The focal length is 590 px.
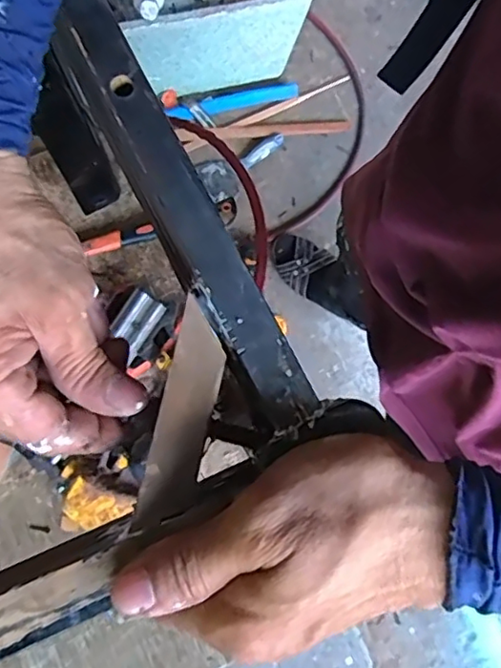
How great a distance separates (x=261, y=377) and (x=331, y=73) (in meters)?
1.226

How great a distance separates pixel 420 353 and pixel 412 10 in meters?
1.158

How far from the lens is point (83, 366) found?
0.804ft

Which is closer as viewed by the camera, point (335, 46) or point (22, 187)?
point (22, 187)

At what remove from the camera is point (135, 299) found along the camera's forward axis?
0.624 metres

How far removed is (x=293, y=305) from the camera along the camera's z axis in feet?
4.065

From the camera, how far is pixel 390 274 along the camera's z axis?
0.475 m

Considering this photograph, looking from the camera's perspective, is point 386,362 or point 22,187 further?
point 386,362

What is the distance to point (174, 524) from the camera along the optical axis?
240 mm

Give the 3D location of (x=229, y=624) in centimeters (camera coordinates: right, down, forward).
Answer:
(-0.8, 10.2, 22.1)

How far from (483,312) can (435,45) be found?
189 mm

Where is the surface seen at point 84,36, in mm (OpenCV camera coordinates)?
(-76, -136, 258)

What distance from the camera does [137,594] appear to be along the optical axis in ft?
0.743

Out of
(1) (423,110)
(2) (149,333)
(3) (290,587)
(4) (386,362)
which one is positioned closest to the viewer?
(3) (290,587)

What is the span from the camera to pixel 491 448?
46.1cm

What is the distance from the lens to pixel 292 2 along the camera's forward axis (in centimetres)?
100.6

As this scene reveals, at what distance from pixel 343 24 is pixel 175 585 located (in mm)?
1351

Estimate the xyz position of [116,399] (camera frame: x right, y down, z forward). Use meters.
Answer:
(-0.056, 0.027, 0.251)

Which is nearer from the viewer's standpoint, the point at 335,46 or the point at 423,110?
the point at 423,110

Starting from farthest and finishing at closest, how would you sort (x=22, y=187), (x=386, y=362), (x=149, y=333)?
(x=149, y=333)
(x=386, y=362)
(x=22, y=187)

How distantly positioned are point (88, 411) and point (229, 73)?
1.114m

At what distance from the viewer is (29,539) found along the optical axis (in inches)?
24.82

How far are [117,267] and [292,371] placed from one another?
473 mm
